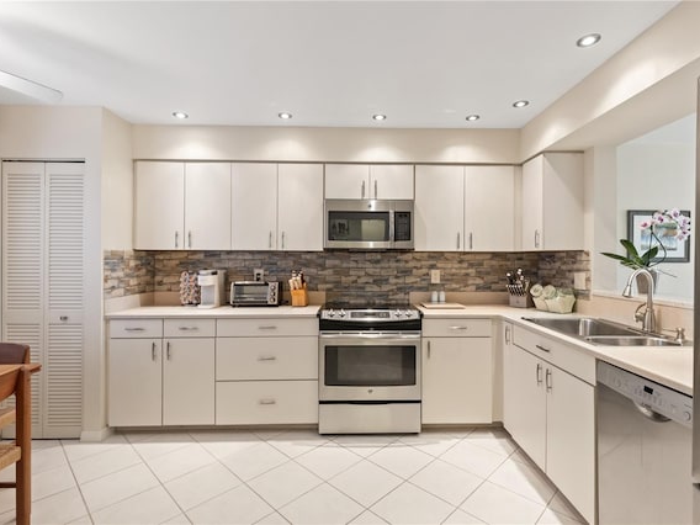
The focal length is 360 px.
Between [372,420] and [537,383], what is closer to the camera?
[537,383]

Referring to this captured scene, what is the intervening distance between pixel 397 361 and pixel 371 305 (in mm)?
664

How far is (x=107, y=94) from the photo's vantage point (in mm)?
2572

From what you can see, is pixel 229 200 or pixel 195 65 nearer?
pixel 195 65

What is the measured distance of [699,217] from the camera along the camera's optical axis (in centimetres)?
93

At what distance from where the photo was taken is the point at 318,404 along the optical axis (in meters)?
2.78

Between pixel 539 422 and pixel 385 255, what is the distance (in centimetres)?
187

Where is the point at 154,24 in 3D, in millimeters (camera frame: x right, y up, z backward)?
(-946, 1162, -1788)

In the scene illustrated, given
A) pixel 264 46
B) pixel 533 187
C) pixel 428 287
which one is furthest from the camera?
pixel 428 287

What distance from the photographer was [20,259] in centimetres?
277

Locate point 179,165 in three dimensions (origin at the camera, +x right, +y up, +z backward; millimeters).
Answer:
(-1457, 831, -3141)

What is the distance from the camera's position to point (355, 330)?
2769mm

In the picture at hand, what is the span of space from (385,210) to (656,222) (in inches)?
73.2

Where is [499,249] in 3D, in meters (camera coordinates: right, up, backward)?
(1.35, 0.12, -3.12)

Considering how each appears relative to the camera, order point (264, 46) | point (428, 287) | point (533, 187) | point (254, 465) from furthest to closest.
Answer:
point (428, 287) > point (533, 187) > point (254, 465) > point (264, 46)

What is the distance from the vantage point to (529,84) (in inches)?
89.0

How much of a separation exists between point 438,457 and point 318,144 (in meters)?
2.62

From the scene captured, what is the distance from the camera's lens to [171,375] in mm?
2793

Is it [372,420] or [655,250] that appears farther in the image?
[372,420]

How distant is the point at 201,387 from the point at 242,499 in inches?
39.0

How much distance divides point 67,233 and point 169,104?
1.23 metres

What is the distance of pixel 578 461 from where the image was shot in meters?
1.75

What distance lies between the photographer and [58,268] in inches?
109
